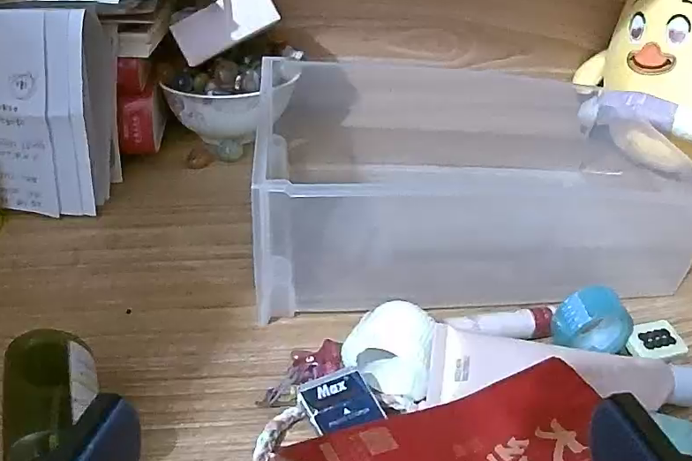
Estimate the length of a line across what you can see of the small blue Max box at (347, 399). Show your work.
Physical span ≈ 3.0 cm
Opposite edges: (304, 411), (375, 392)
Span in pixels = sqrt((375 - 304)^2 + (411 - 392)^2) = 73 px
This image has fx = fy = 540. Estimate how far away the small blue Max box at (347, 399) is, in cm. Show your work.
Depth = focal length * physical span / span in pixels = 540 * 3.0 / 73 = 22.2 cm
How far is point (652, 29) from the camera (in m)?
0.39
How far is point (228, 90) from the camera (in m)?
0.35
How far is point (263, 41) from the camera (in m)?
0.40
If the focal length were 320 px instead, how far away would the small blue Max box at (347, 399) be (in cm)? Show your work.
Depth = focal length * physical span / span in pixels = 320 * 3.0 / 73 = 13.2 cm
